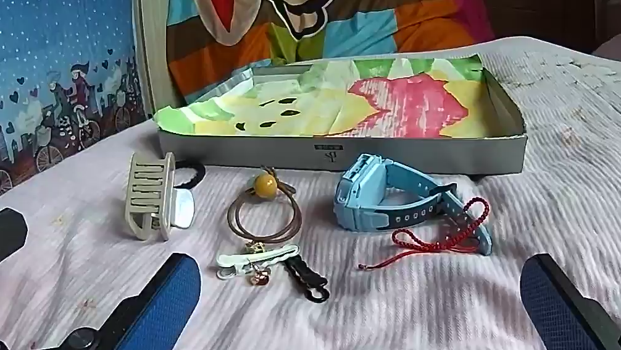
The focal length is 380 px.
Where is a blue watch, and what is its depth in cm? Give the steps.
Position in the image: (358, 204)
Edge pixels: (335, 192), (456, 192)
Apparent span = 456 - 335 = 121 px
Actual span: about 7.9 cm
Depth = focal length * actual span / apparent span = 380 * 7.9 / 121 = 24.8 cm
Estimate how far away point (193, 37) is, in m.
1.40
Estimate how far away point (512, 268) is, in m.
0.20
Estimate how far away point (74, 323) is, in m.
0.15
